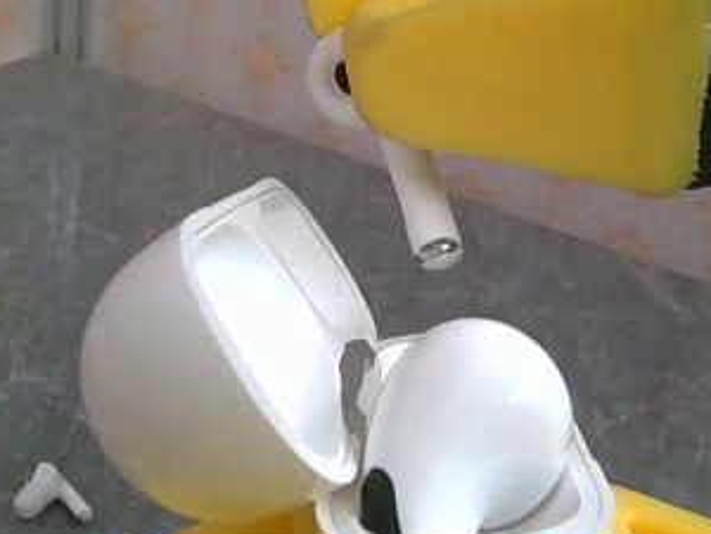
<question>What's the distance from my viewpoint to the white earbud near x=420, y=195? Don't use digits.</question>
<answer>one hundred thirteen millimetres</answer>
<question>How far is the white earbud near x=420, y=195 away from the surface at x=3, y=176? Don't use digits.</question>
<answer>five hundred ninety-four millimetres</answer>
<question>Depth reading at the surface at x=138, y=210? Don't use digits.</question>
<answer>six hundred forty-one millimetres</answer>
<question>Give the range difference of the surface at x=619, y=183 relative to the surface at x=169, y=347. Don't use digits.</question>
<answer>forty-three millimetres</answer>
<question>How much extra depth does the surface at x=3, y=176 have over the surface at x=650, y=399? Don't use digits.</question>
<answer>one hundred nine millimetres</answer>
<question>What's the depth to the surface at x=600, y=46? Don't use digits.</question>
<answer>eighty-seven millimetres</answer>
<question>What's the distance from my viewpoint to the surface at x=532, y=13? Don't use digits.</question>
<answer>eighty-six millimetres</answer>
<question>I want to know how far the surface at x=619, y=183 is from the surface at x=169, y=347. Don't use digits.</question>
<answer>sixty-one millimetres</answer>
